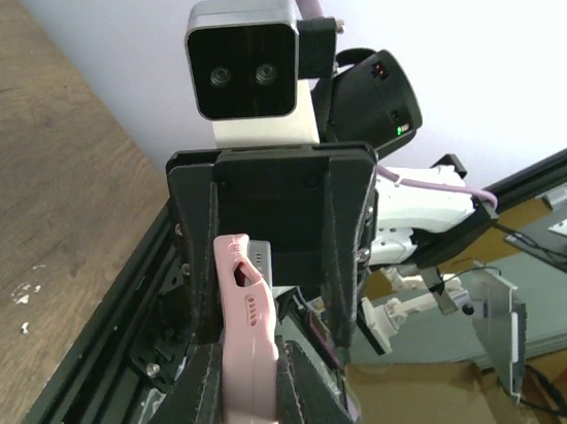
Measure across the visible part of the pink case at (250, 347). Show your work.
Actual size ≈ 1.2 cm
Edge pixels: (222, 349), (275, 347)
Apparent size = √((275 − 222)² + (349 − 347)²) = 53 px
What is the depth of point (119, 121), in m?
0.73
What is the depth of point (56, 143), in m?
0.52
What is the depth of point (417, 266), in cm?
50.2
